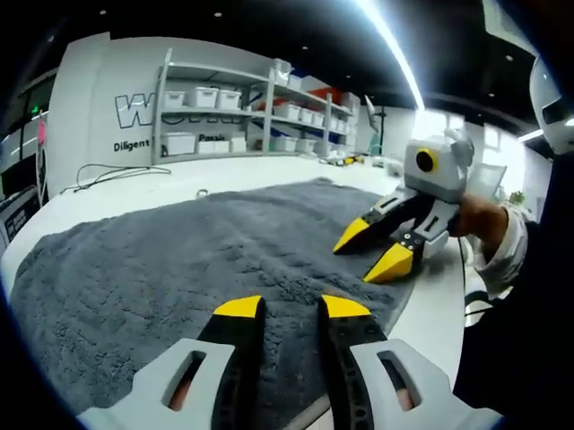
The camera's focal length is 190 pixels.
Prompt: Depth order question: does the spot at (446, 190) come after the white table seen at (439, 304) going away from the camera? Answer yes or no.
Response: yes

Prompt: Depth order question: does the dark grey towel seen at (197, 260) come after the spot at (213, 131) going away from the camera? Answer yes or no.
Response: no

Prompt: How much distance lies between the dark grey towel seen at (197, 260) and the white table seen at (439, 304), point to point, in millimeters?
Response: About 229 millimeters apart.

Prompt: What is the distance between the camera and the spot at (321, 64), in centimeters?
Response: Somewhere near 298.6 centimeters.

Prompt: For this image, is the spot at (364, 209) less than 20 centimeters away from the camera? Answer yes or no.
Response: no

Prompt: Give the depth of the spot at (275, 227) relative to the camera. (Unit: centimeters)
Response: About 23.9 centimeters.

